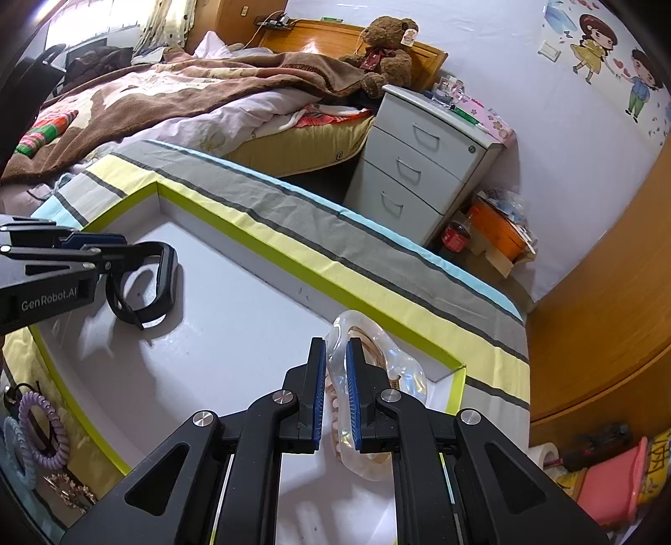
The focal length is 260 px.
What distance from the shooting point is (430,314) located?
8.21 inches

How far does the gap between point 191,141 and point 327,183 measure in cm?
71.3

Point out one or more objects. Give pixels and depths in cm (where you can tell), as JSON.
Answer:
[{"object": "pink box", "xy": [617, 482]}, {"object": "black wristband", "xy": [164, 273], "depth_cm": 13.9}, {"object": "purple spiral hair tie", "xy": [42, 432]}]

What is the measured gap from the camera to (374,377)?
0.09m

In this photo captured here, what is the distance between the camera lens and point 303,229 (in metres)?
0.23

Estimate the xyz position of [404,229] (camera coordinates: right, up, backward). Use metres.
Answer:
(0.267, 0.199, -0.940)

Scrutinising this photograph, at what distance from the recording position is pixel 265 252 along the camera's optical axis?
0.16m

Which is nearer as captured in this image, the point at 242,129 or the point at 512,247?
the point at 242,129

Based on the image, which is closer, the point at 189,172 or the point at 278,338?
the point at 278,338

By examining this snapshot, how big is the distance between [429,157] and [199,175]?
2.390ft

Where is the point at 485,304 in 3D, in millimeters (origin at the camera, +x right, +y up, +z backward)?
(161, -24, -239)

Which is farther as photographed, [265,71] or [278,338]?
[265,71]

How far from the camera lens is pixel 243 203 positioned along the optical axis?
0.22m

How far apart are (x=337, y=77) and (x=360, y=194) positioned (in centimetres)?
50.1

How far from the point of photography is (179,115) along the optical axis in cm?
43.0

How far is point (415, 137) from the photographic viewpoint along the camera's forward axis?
71.8cm

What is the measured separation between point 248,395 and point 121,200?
176mm

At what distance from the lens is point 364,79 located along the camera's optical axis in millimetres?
737
